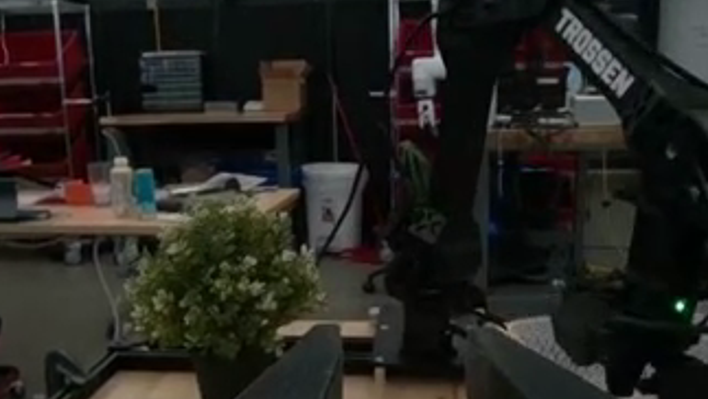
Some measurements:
Can you tell me whether the surface at <156, 321> or the surface at <261, 29> is closer to the camera?
A: the surface at <261, 29>
B: the surface at <156, 321>

B: the surface at <156, 321>

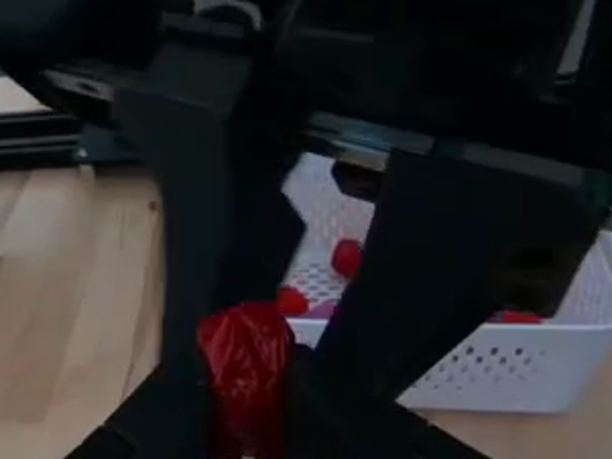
Can you tell me whether the surface at <238, 356> or the surface at <210, 78> is closer to the camera?
A: the surface at <210, 78>
B: the surface at <238, 356>

B: the surface at <238, 356>

